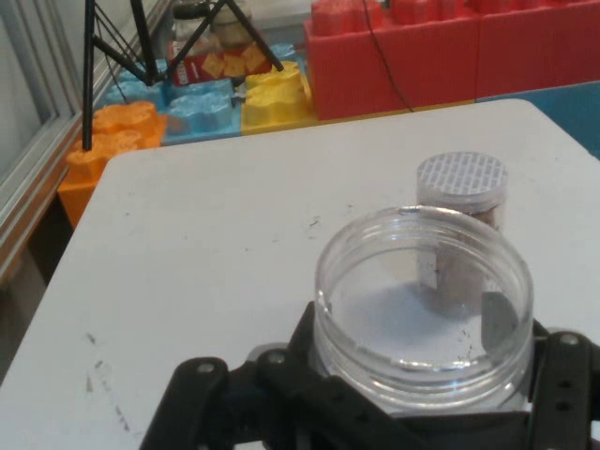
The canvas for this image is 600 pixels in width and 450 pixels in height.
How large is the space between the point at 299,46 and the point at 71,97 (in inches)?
21.86

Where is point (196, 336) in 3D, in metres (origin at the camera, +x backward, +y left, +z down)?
(-0.459, 0.086, 0.091)

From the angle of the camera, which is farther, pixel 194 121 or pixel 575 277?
pixel 194 121

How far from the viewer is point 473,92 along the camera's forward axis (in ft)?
3.391

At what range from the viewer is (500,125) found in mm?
730

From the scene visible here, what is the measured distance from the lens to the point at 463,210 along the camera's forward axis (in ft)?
1.295

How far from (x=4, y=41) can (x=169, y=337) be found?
733mm

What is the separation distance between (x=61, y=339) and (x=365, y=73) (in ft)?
2.307

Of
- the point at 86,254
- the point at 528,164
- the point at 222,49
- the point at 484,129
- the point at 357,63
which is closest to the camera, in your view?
the point at 86,254

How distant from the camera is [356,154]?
705 millimetres

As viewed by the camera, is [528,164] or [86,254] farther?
[528,164]

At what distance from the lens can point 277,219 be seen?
596mm

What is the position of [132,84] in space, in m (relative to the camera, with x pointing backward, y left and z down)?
(-1.147, 0.342, -0.279)

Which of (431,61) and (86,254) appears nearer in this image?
(86,254)

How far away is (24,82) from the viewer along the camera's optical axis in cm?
99.6

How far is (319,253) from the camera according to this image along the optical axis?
1.765 ft

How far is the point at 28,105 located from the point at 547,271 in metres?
0.893

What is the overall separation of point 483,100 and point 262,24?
1.924ft

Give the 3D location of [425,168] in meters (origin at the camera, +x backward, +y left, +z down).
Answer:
(-0.420, -0.090, -0.041)

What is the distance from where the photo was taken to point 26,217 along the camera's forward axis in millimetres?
792

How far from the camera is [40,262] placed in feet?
3.202

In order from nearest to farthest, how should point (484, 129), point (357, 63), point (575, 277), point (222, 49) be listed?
point (575, 277)
point (484, 129)
point (357, 63)
point (222, 49)

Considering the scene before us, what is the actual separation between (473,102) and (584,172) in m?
0.464
